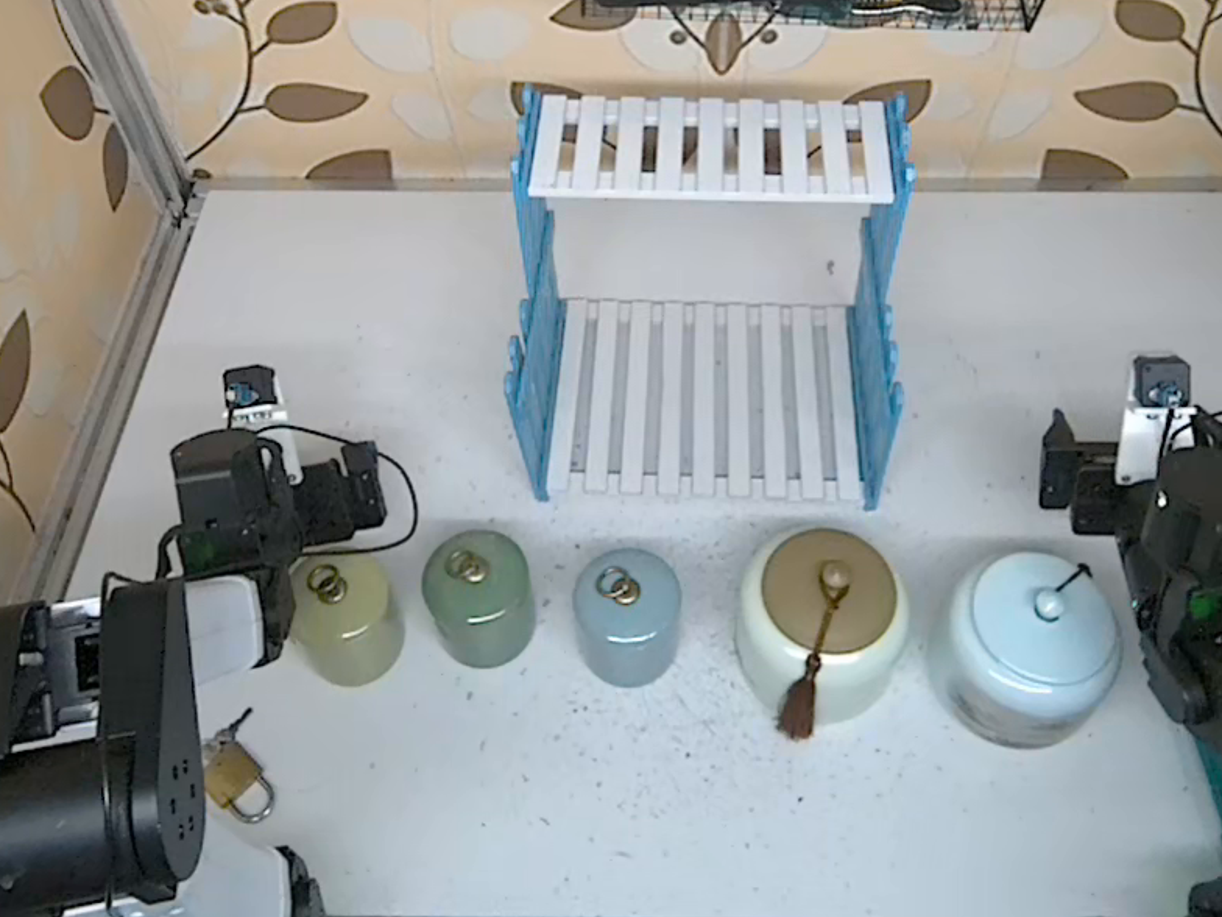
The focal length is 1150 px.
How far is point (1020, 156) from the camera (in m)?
1.232
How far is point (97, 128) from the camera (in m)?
1.132
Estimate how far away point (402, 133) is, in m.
1.212
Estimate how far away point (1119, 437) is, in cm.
78.7
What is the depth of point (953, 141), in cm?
122.4
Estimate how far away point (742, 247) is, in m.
1.170
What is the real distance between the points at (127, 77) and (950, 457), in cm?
87.2
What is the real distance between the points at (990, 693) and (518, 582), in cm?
34.8
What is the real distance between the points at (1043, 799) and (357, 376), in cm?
68.4
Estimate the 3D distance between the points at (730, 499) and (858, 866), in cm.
29.6
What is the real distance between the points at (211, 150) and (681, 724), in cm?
78.3
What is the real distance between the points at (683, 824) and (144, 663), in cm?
47.7
